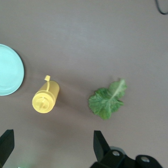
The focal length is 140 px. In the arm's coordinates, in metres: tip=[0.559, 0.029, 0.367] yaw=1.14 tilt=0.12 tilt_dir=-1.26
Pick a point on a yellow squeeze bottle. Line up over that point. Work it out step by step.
Yellow squeeze bottle: pixel (45, 99)
Spot straight below the gripper: (69, 81)
Offset right in the image ≈ -0.057 m
Offset up in the image ≈ -0.021 m
Image right, in the arm's axes = (cos(yaw), sin(yaw)) = (cos(1.14), sin(1.14)) = (0.418, 0.909)
Image up, in the arm's axes = (-sin(yaw), cos(yaw)) = (-0.909, 0.418)
Move = offset right · image right + offset up · image up = -0.057 · (0.418, 0.909) + (-0.021) · (-0.909, 0.418) = (-0.005, -0.061) m
New position = tip + move = (0.559, 0.029) + (-0.005, -0.061) = (0.554, -0.032) m
Distance to move = √((-0.005)² + (-0.061)²) = 0.061 m
Already lined up (within 0.02 m)? 0.061 ≥ 0.02, so no
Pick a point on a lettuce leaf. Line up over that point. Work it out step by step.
Lettuce leaf: pixel (107, 100)
Spot straight below the gripper: (69, 81)
Offset right in the image ≈ 0.143 m
Offset up in the image ≈ -0.073 m
Image right, in the arm's axes = (cos(yaw), sin(yaw)) = (cos(1.14), sin(1.14)) = (0.418, 0.909)
Image up, in the arm's axes = (-sin(yaw), cos(yaw)) = (-0.909, 0.418)
Move = offset right · image right + offset up · image up = 0.143 · (0.418, 0.909) + (-0.073) · (-0.909, 0.418) = (0.126, 0.099) m
New position = tip + move = (0.559, 0.029) + (0.126, 0.099) = (0.685, 0.128) m
Distance to move = √(0.126² + 0.099²) = 0.160 m
Already lined up (within 0.02 m)? 0.160 ≥ 0.02, so no
